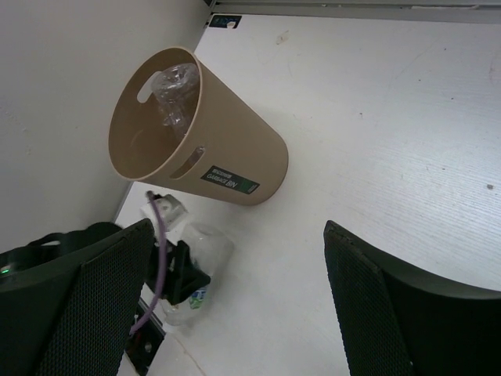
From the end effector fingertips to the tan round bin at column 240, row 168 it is 304 mm.
